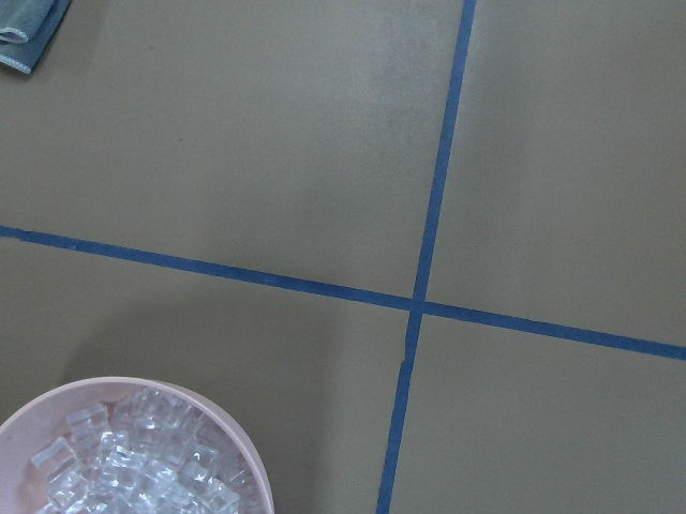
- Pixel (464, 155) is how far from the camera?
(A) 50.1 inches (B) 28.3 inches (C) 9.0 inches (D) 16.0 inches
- D
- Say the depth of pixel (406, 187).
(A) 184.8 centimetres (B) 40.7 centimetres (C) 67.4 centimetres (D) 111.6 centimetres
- B
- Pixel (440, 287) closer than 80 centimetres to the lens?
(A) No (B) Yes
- B
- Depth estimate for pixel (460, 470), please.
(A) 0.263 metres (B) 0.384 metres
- B
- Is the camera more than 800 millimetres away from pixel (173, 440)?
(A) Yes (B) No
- B
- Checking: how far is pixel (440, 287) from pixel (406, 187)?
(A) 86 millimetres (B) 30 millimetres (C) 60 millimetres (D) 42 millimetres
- A
